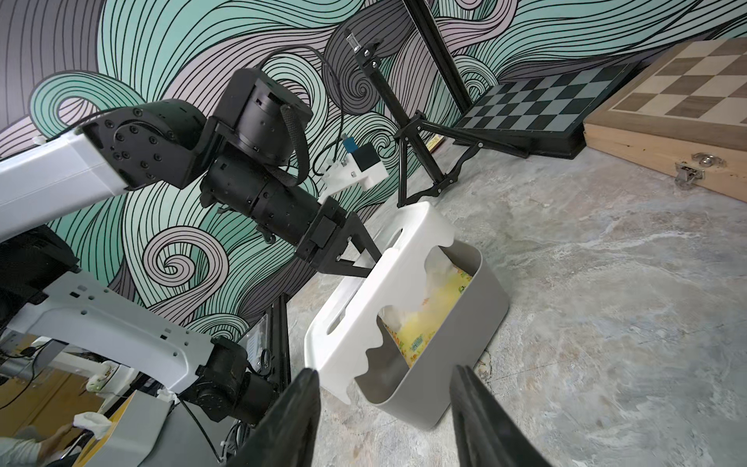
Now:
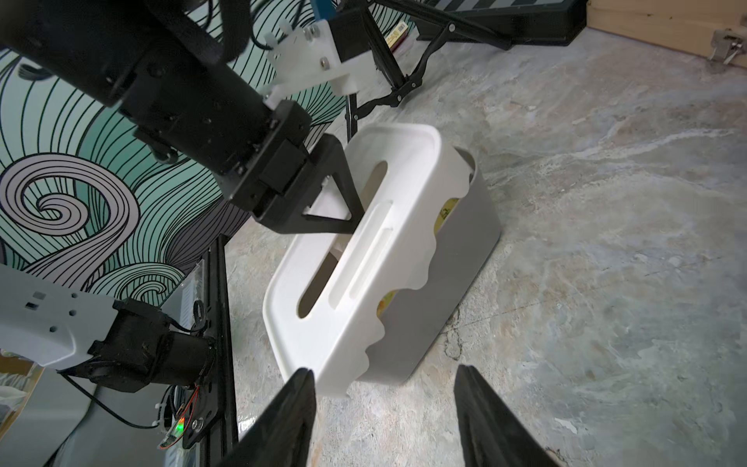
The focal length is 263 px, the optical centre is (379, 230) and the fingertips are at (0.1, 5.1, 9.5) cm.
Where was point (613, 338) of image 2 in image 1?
[616, 394]
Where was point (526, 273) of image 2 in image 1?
[545, 338]
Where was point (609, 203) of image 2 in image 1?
[609, 284]
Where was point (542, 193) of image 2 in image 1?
[557, 274]
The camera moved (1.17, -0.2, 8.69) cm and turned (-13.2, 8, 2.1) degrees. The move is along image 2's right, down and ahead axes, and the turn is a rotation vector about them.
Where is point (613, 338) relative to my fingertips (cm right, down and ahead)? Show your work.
Same point in image 1: (616, 394)
Lens distortion: small
Without the rotation = (616, 394) rotated by (13.2, -8, -2.1) degrees = (542, 302)
Shift in x = 542 - 613 = -71 px
Pixels from centre = 542 - 379 = 163 px
Depth = (focal length * move right - pixels from centre * move ahead) / shift = (263 * 1.17 - 163 * 8.69) / (-71) = (307.71 - 1416.47) / (-71) = -1108.76 / (-71) = 15.6 cm
Right of the camera: about 13.9 cm
Down from the camera: about 6.0 cm
Offset = (right, down, depth) - fingertips = (13.9, 6.0, 15.6) - (0.1, 5.1, 9.5) = (13.8, 0.9, 6.1) cm
Between the fingers? no
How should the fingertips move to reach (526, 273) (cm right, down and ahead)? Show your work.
Same point in image 1: (545, 338)
Lens distortion: small
Without the rotation = (545, 338) rotated by (13.2, -8, -2.1) degrees = (492, 263)
Shift in x = 492 - 526 = -34 px
Pixels from centre = 492 - 379 = 113 px
Depth = (focal length * move right - pixels from centre * move ahead) / shift = (263 * 1.17 - 113 * 8.69) / (-34) = (307.71 - 981.97) / (-34) = -674.26 / (-34) = 19.8 cm
Right of the camera: about 11.1 cm
Down from the camera: about 3.0 cm
Offset = (right, down, depth) - fingertips = (11.1, 3.0, 19.8) - (0.1, 5.1, 9.5) = (11.0, -2.1, 10.3) cm
Between the fingers? no
